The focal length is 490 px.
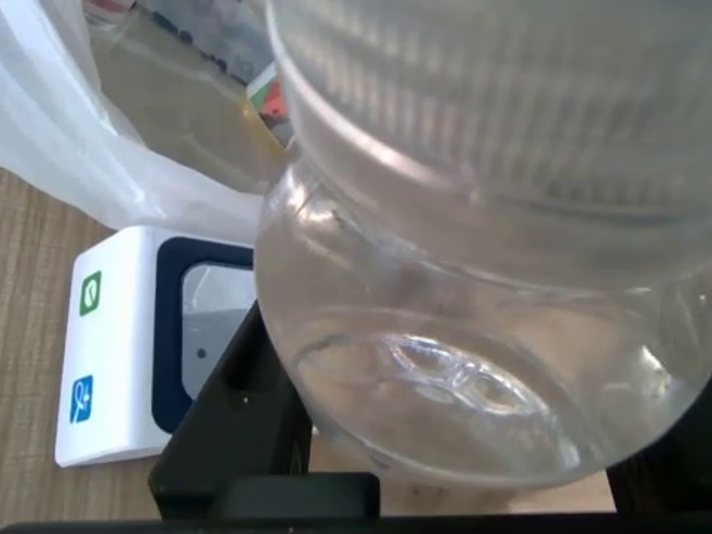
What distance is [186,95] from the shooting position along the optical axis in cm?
32.5

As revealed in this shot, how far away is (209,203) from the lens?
22.1 cm

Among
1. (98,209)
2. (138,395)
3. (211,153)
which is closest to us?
(138,395)

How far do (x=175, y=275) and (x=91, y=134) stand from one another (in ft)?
0.214

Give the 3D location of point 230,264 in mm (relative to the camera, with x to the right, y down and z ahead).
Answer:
(-59, -1, 236)

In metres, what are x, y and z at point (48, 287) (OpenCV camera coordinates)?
(-0.143, 0.009, 0.236)

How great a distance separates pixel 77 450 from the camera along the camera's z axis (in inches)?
7.82

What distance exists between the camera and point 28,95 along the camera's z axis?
0.200 m

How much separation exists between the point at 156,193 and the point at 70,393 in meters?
0.092

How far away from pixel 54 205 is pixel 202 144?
0.334ft

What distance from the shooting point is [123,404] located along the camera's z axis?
0.189 metres

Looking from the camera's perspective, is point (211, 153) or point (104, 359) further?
point (211, 153)

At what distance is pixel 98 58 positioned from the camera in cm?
29.2

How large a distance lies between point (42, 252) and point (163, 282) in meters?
0.072

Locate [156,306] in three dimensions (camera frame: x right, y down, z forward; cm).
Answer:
(-8.2, 1.6, 20.7)

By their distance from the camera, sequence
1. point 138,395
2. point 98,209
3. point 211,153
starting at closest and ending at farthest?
point 138,395, point 98,209, point 211,153

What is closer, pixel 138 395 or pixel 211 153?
pixel 138 395

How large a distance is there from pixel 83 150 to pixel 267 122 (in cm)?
16.0

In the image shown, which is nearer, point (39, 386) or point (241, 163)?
point (39, 386)

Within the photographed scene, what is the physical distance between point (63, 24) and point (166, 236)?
9.2 cm

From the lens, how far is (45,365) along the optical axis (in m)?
0.225

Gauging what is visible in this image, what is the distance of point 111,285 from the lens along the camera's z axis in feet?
0.703

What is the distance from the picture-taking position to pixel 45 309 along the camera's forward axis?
0.232 metres
